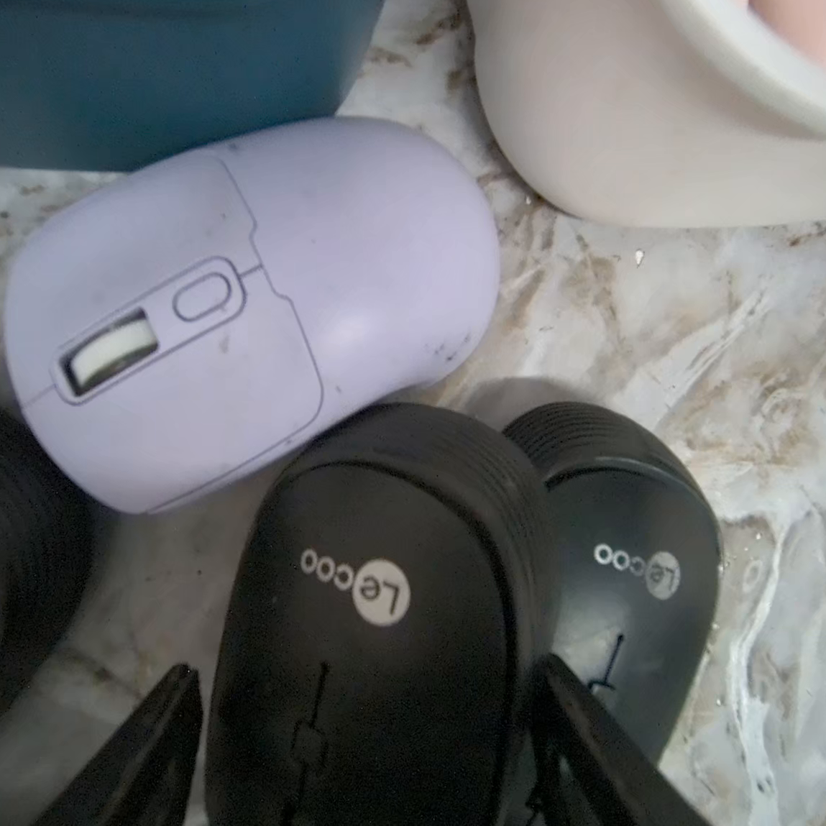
| max dimension of the lavender oval mouse | 10.0 centimeters. |
| camera-to-white bin distance | 8.5 centimeters. |
| the lavender oval mouse z distance from camera | 8.3 centimeters. |
| distance from the white bin seen at <662, 117> to the lavender oval mouse seen at <269, 282> | 7.4 centimeters. |
